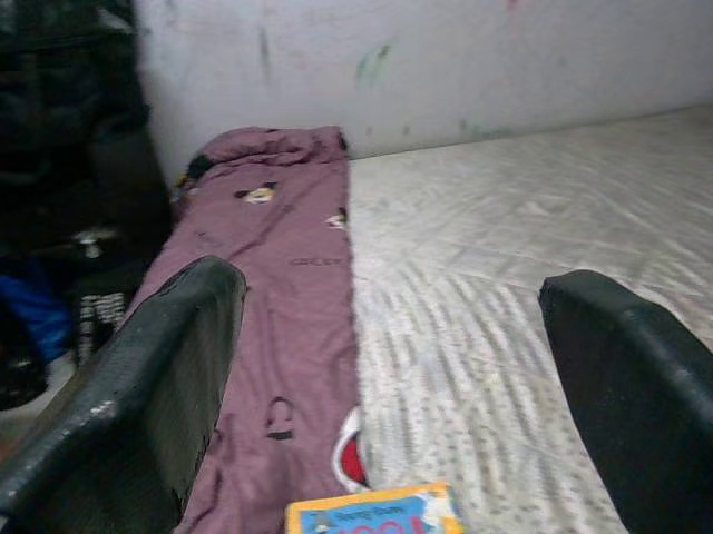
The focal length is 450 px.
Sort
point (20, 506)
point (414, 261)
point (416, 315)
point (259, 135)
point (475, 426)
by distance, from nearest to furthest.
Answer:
point (20, 506), point (475, 426), point (416, 315), point (414, 261), point (259, 135)

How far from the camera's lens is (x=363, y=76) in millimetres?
1352

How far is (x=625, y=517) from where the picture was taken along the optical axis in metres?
0.07

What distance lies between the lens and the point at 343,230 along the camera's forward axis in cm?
96.4

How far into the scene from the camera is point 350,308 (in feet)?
2.43

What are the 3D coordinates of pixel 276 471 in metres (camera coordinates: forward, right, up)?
(0.443, -0.077, -0.206)

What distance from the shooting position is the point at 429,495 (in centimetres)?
44.3

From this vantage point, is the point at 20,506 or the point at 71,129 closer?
the point at 20,506

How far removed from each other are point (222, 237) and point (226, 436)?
610mm

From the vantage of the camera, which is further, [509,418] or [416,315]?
[416,315]

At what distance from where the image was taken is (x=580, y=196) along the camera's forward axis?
101.2 cm

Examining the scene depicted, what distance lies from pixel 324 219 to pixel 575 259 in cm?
51.2

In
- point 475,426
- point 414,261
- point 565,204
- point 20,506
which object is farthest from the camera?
point 565,204

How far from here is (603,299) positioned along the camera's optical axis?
0.08m

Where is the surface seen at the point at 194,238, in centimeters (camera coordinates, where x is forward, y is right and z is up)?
(100.6, -35.8, 5.1)

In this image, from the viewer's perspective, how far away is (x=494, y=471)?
0.47 m

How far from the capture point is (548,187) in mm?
1076

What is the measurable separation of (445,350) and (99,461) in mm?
616

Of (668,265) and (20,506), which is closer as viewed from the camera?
(20,506)

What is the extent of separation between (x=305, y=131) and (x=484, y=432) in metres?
1.06

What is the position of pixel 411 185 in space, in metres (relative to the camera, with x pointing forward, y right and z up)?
(1.194, 0.148, 0.202)

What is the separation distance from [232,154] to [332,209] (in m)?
0.47

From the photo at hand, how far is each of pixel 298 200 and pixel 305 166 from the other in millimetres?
229
